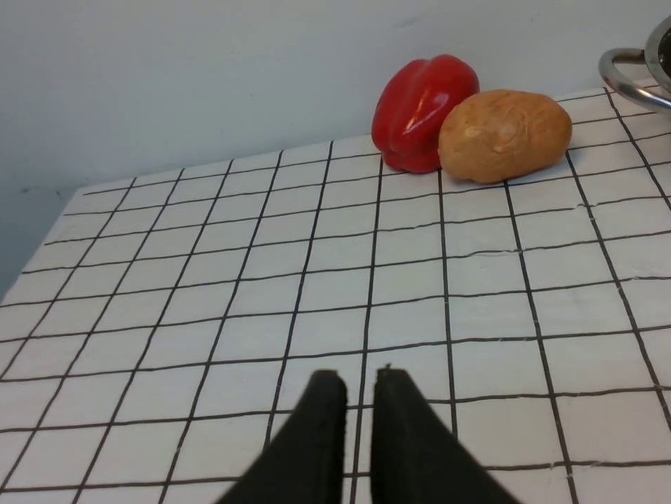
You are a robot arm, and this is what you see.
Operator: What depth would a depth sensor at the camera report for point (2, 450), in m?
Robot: 0.348
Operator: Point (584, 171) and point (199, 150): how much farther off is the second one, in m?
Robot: 0.147
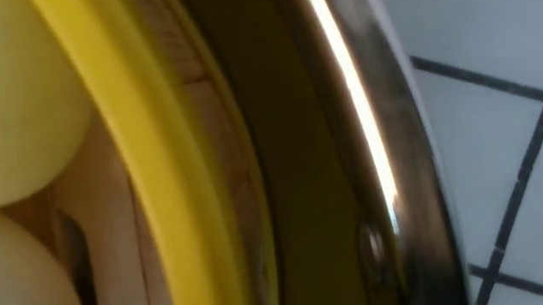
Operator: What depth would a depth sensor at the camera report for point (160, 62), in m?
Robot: 0.084
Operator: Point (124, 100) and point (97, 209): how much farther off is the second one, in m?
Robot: 0.041
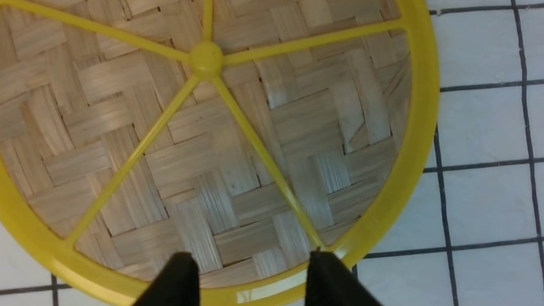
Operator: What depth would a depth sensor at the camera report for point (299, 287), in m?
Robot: 0.233
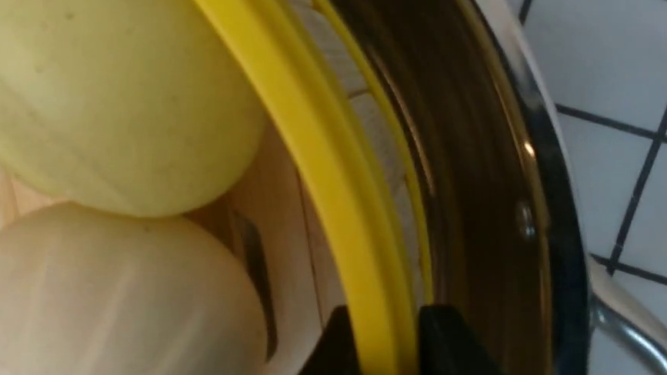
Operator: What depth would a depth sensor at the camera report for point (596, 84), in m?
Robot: 0.197
